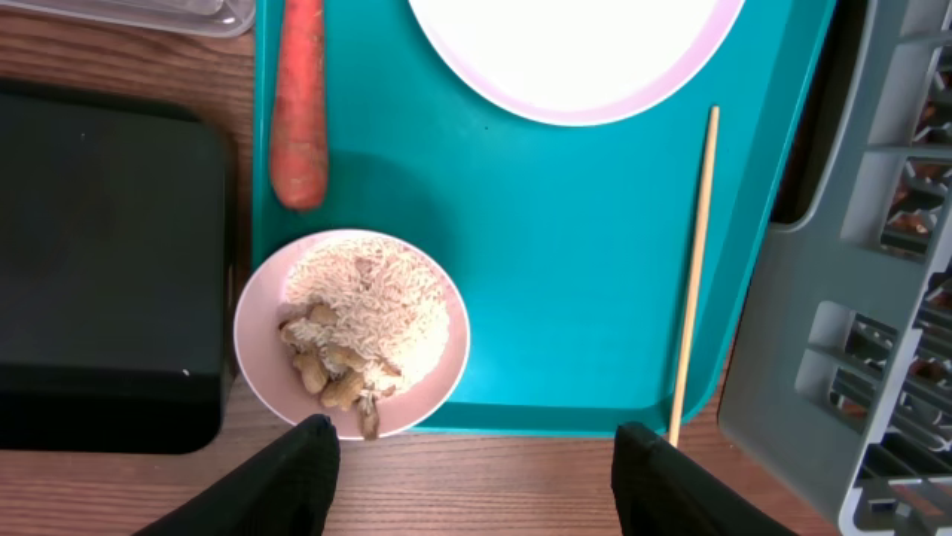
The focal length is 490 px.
Q1. sideways offset the orange carrot at pixel [299, 119] vs gripper
[mm] No need to be exact.
A1. 87 to the left

Q2. Looking at the gripper, is the grey dish rack at pixel [838, 401] off to its left or its right?
A2. right

Q3. As viewed from the wrist camera, by how much is the orange carrot at pixel [299, 119] above or below the gripper's line in mm? No need to be exact.
A3. 34 up

